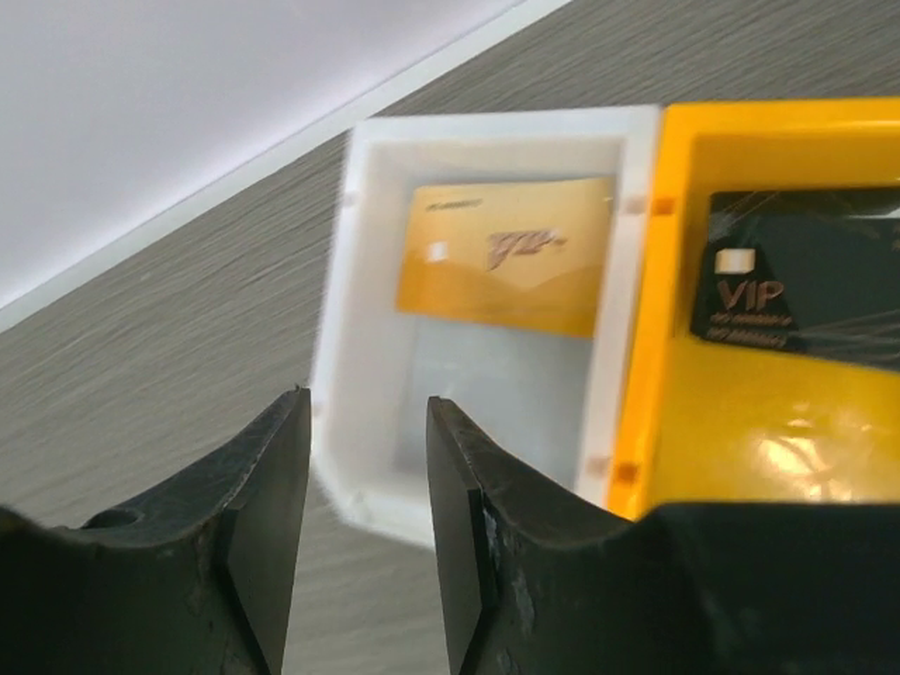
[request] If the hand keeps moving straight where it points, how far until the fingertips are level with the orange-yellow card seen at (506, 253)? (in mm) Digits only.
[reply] 115
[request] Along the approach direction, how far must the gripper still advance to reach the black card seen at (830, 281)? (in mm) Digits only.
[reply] 72
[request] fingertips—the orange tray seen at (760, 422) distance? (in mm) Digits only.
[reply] 185
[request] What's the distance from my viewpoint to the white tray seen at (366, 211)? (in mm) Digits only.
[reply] 258
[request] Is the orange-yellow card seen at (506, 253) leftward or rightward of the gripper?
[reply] right
